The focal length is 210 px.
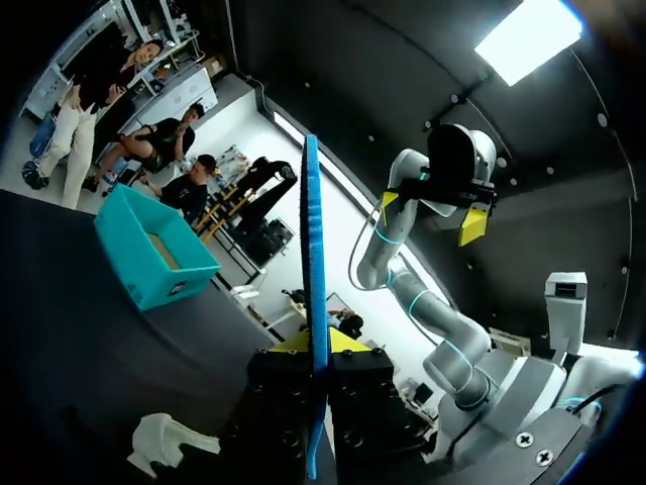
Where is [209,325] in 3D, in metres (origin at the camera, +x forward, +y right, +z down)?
(0.577, -0.354, 0.247)

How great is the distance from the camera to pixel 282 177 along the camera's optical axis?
2.50m

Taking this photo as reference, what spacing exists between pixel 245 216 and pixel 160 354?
2.20m

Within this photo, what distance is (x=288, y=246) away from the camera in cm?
326.5

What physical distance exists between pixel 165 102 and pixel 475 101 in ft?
11.38

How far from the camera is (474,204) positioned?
0.18 meters

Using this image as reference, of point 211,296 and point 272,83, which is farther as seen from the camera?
point 272,83

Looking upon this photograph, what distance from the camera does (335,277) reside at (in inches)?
132.30

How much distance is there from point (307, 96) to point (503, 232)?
12.484ft

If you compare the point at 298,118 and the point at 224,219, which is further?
the point at 298,118

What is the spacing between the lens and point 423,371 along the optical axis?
354.3cm

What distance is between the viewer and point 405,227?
0.55 metres

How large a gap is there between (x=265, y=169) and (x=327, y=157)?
111.8cm

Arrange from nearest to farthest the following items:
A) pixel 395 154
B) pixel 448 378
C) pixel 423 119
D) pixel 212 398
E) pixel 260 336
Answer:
pixel 212 398
pixel 448 378
pixel 260 336
pixel 423 119
pixel 395 154

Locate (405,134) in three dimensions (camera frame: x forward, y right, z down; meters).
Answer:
(2.448, 1.139, -1.530)

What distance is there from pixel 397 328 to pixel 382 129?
10.911ft

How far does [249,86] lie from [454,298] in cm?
520.3

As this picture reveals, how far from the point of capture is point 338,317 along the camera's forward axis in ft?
10.46

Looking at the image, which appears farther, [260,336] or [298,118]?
[298,118]

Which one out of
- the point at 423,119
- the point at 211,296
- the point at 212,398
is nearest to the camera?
the point at 212,398

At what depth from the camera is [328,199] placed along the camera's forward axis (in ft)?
11.29

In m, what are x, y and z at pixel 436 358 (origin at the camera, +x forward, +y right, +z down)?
(0.417, 0.283, 0.271)

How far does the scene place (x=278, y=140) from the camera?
336.4 centimetres
